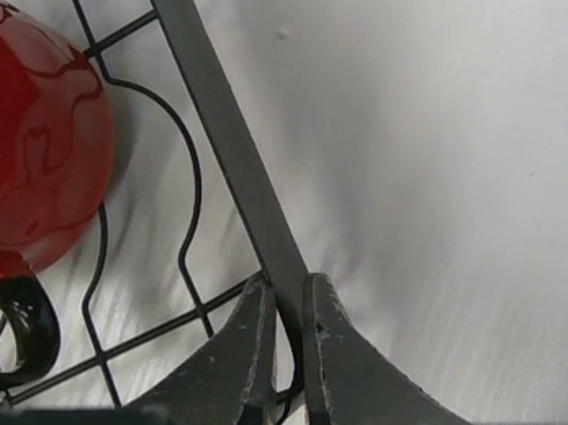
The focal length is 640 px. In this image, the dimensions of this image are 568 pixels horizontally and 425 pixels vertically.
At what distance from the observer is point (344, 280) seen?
0.20 m

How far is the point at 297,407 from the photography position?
0.09 meters

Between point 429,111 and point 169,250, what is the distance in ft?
0.32

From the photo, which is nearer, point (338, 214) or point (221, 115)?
point (221, 115)

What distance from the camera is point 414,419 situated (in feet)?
0.24

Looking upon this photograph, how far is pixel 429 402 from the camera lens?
7.9 cm

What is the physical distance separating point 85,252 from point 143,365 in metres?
0.04

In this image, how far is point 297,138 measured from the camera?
0.690 ft

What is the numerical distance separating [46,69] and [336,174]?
0.298 feet

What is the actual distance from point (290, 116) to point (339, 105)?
0.02 m

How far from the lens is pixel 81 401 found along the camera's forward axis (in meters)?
0.23

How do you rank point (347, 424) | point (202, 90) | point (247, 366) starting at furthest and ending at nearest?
point (202, 90) → point (247, 366) → point (347, 424)

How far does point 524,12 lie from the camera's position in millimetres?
193

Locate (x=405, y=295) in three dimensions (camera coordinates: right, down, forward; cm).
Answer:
(3.7, 2.5, 19.7)

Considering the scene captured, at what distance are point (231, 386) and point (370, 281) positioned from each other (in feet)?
0.39

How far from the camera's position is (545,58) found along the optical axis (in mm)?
191

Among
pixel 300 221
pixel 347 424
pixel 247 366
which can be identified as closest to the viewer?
pixel 347 424

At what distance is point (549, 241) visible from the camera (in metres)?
0.19

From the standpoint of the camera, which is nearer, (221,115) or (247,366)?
(247,366)

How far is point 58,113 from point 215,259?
0.234 ft

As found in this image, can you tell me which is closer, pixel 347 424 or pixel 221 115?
pixel 347 424

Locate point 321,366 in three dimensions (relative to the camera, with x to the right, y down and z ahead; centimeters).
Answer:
(0.5, 2.2, 9.2)

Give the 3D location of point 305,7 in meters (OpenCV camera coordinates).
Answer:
(0.007, -0.069, 0.213)
